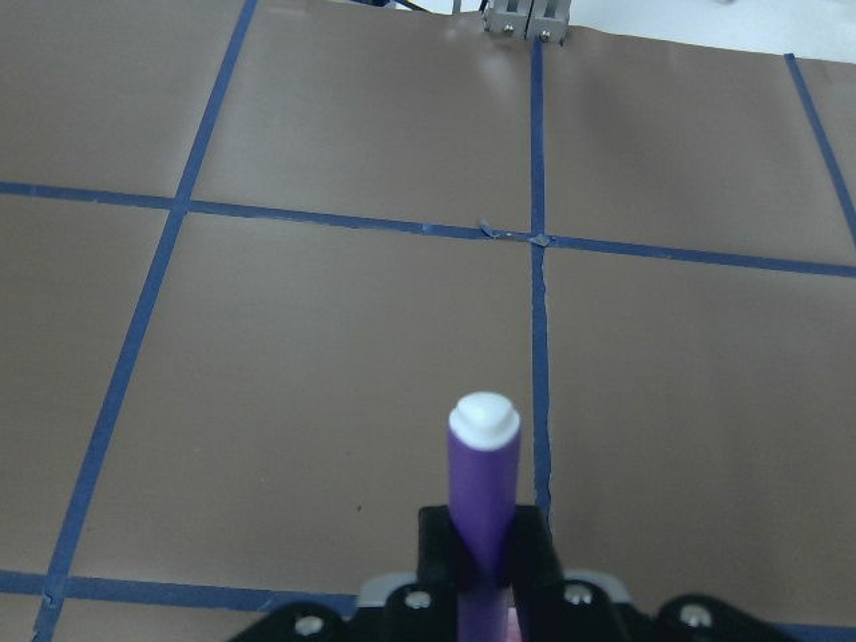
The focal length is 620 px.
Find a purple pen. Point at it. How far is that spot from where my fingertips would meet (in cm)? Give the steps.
Where the fingertips would meet: at (479, 545), depth: about 16.0 cm
Purple pen: at (483, 420), depth: about 12.7 cm
Forward = object depth - fingertip depth = 12.7 - 16.0 = -3.3 cm
Right of the fingertips: about -0.2 cm
Down from the fingertips: about -3.8 cm
Straight-line distance = sqrt(forward^2 + right^2 + down^2) = sqrt((-3.3)^2 + (-0.2)^2 + (-3.8)^2) = 5.0 cm
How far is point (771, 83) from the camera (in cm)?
53.3
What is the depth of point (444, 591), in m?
0.115
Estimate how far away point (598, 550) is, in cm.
33.2
